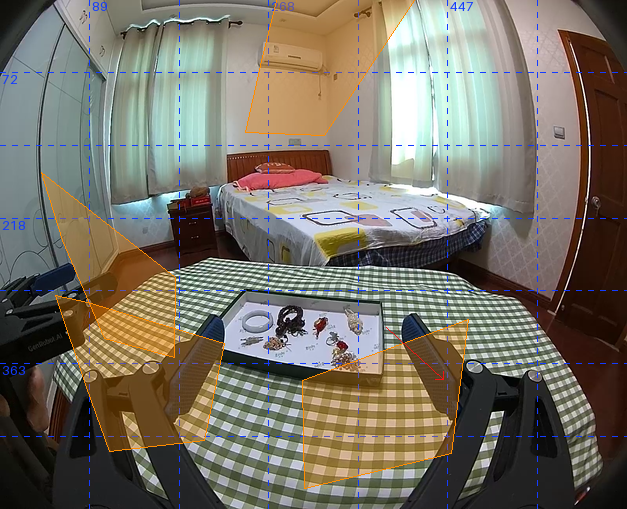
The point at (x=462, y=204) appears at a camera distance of 1511 mm.
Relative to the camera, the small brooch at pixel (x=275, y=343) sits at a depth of 439 mm.
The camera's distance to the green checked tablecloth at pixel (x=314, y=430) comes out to 271 mm.
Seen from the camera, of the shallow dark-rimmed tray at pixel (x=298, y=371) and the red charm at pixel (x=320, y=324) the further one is the red charm.
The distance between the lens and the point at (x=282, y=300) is 560 mm.
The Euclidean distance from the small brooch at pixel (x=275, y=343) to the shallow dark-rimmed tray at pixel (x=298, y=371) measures 98 mm.
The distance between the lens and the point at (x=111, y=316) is 482 mm.
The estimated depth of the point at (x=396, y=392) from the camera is 323 mm.
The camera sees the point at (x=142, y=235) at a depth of 2229 mm.
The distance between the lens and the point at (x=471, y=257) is 1645 mm.
